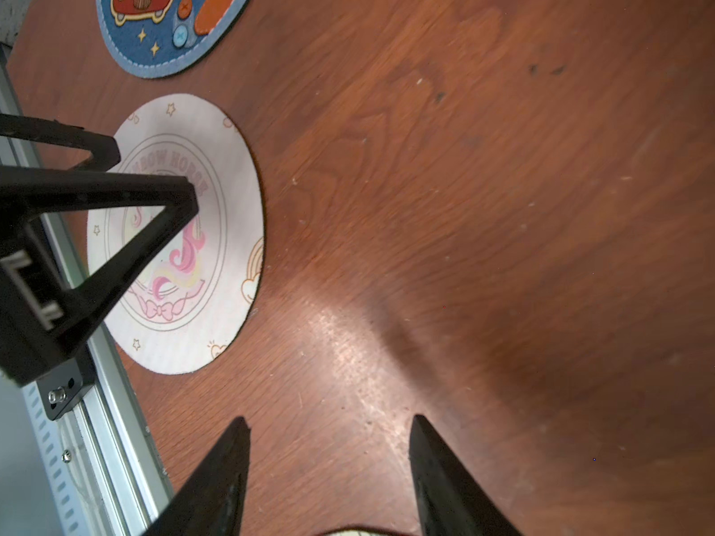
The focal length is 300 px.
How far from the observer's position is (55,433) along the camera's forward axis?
0.251m

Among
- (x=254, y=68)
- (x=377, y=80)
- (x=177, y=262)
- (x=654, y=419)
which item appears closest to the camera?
(x=654, y=419)

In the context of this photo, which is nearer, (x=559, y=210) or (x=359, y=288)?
(x=559, y=210)

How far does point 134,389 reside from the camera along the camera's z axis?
0.686ft

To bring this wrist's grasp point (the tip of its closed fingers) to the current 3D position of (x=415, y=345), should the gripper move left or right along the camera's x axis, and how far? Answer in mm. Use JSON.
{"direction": "right", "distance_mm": 33}

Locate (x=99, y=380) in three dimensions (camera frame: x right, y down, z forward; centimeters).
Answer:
(-20.6, 8.4, 22.4)

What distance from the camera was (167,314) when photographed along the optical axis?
192mm

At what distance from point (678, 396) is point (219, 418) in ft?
0.684

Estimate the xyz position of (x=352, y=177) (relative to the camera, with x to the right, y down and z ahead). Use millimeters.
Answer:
(-3, -40, 143)

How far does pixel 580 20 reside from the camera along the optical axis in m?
0.111

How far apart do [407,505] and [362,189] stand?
0.451 ft

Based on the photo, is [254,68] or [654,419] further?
[254,68]

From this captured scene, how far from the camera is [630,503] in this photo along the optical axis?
113 mm

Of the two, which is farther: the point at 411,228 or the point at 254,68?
the point at 254,68

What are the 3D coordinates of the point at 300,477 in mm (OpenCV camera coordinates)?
(-31, 105, 161)

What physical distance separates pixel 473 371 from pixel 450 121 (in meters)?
0.097

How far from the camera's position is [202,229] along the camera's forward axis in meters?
0.178

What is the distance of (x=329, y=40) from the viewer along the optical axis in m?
0.144

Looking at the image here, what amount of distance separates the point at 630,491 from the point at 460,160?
0.126m

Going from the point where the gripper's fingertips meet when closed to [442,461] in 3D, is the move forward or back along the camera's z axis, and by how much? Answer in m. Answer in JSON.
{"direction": "back", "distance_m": 0.023}

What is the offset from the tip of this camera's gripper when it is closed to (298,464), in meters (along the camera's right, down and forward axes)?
(-0.025, 0.049, 0.065)

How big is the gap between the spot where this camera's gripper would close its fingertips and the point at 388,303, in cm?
6.0

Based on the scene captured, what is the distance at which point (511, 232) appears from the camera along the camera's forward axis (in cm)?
12.2

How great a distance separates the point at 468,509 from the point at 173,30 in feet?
0.844

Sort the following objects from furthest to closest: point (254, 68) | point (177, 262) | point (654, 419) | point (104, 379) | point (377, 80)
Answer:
point (104, 379) → point (177, 262) → point (254, 68) → point (377, 80) → point (654, 419)

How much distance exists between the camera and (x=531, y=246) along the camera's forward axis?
120 millimetres

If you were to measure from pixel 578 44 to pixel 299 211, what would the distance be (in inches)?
4.92
